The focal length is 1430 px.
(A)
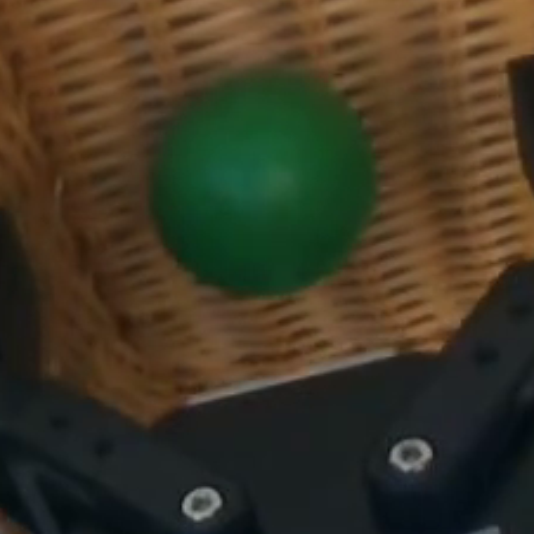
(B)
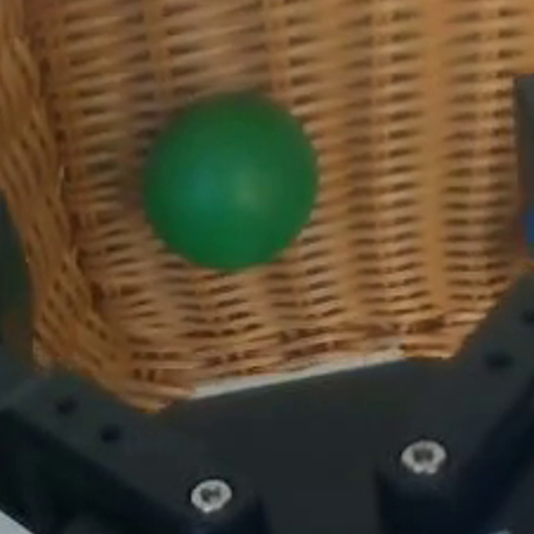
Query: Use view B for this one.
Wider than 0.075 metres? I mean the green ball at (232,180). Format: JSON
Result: {"value": false}
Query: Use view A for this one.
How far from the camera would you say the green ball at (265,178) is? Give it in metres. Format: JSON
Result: {"value_m": 0.258}
